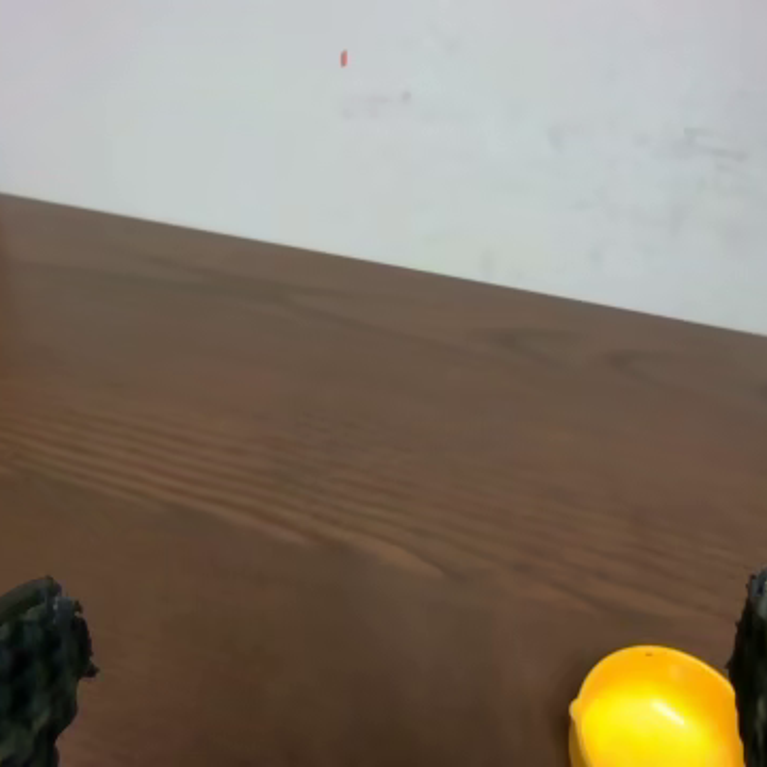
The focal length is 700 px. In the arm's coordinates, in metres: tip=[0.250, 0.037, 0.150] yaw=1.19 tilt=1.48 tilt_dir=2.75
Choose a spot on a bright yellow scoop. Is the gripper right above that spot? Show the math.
Bright yellow scoop: pixel (655, 716)
Where the gripper would land: below the picture
Error right in the picture ≈ 0.108 m
Error up in the picture ≈ 0.093 m
Picture right, in the arm's axes = (cos(yaw), sin(yaw)) = (cos(1.19), sin(1.19)) = (0.372, 0.928)
Picture up, in the arm's axes = (-sin(yaw), cos(yaw)) = (-0.928, 0.372)
Move = error right × picture right + error up × picture up = 0.108 × (0.372, 0.928) + 0.093 × (-0.928, 0.372) = (-0.046, 0.135) m
Target = tip + move = (0.250, 0.037) + (-0.046, 0.135) = (0.204, 0.172) m
Length of the move = √((-0.046)² + 0.135²) = 0.143 m
Lined up (within 0.02 m)? 0.143 ≥ 0.02, so no
